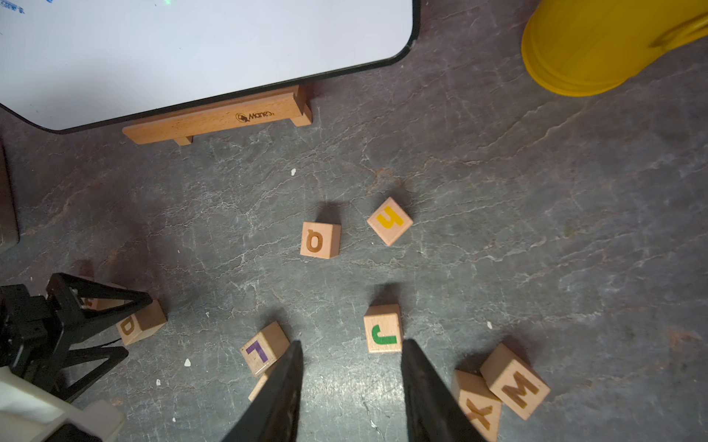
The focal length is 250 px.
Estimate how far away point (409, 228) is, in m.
0.24
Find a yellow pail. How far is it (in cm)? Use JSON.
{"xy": [591, 42], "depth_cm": 16.4}
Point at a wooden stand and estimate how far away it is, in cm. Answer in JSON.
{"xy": [284, 103], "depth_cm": 21.3}
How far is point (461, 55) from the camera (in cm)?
23.6
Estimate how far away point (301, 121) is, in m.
0.26
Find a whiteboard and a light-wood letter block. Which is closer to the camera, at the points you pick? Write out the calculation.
Whiteboard: at (101, 60), depth ≈ 21.1 cm
Light-wood letter block: at (514, 382), depth ≈ 18.6 cm
Comparison: 18.6 < 21.1
Answer: light-wood letter block
